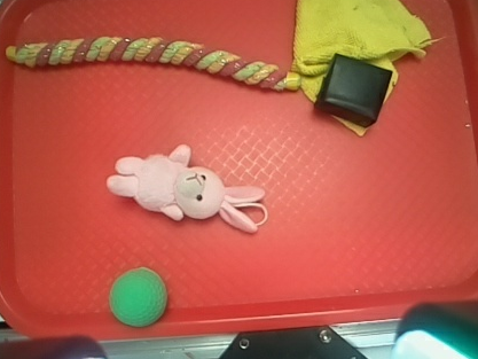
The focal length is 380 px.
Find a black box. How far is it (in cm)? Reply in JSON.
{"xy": [353, 88], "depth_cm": 27.5}
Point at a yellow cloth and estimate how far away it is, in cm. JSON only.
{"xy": [349, 16], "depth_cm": 28.6}
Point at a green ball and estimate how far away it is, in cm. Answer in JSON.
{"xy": [138, 296], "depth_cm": 26.3}
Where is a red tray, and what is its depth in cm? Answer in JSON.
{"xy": [416, 257], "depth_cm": 29.3}
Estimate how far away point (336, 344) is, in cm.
27.7
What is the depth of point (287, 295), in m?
0.289
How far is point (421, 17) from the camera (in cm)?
31.1
